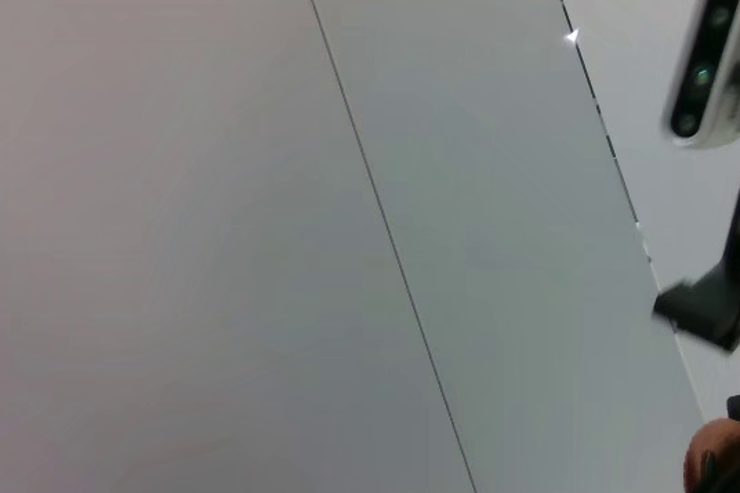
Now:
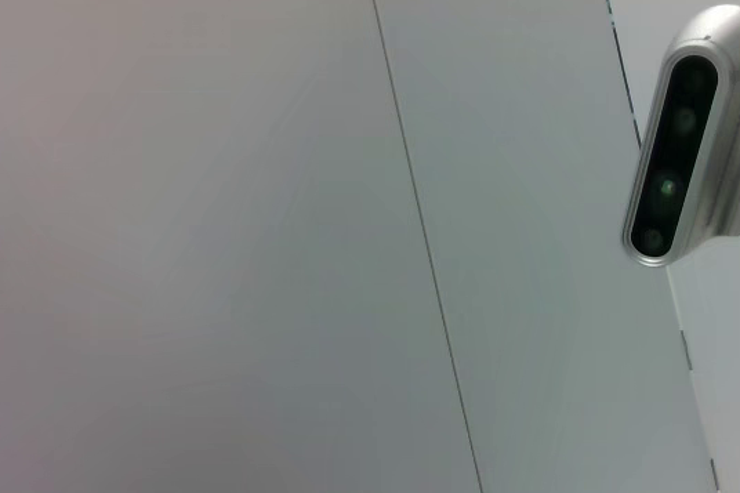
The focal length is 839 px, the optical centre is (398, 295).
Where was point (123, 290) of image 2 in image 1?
[89, 301]
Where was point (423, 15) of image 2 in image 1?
[367, 6]
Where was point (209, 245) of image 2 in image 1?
[172, 249]
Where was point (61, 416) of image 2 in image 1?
[39, 428]
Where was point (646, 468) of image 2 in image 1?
[643, 430]
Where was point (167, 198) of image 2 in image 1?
[125, 207]
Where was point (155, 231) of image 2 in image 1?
[116, 240]
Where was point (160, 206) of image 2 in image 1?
[119, 215]
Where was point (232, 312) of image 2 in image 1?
[202, 313]
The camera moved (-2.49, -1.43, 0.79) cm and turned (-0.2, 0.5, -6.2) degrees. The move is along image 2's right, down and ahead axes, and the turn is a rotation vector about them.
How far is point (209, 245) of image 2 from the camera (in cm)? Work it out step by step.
In image 1: (172, 249)
Lens distortion: small
Without the rotation = (172, 249) rotated by (0.2, -0.5, 6.2) degrees = (171, 221)
Shift in x = 171 - 209 = -38 px
Pixels from centre = 171 - 398 = -227 px
Depth = (focal length * move right - pixels from centre * move ahead) / shift = (839 * (-2.49) - (-227) * 0.79) / (-38) = (-2089.11 - (-179.33)) / (-38) = -1909.78 / (-38) = 50.3 cm
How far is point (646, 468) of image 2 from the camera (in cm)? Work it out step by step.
In image 1: (643, 430)
Lens distortion: small
Without the rotation = (643, 430) rotated by (0.2, -0.5, 6.2) degrees = (619, 452)
Shift in x = 619 - 646 = -27 px
Pixels from centre = 619 - 398 = 221 px
Depth = (focal length * move right - pixels from centre * move ahead) / shift = (839 * (-2.49) - 221 * 0.79) / (-27) = (-2089.11 - 174.59) / (-27) = -2263.7 / (-27) = 83.8 cm
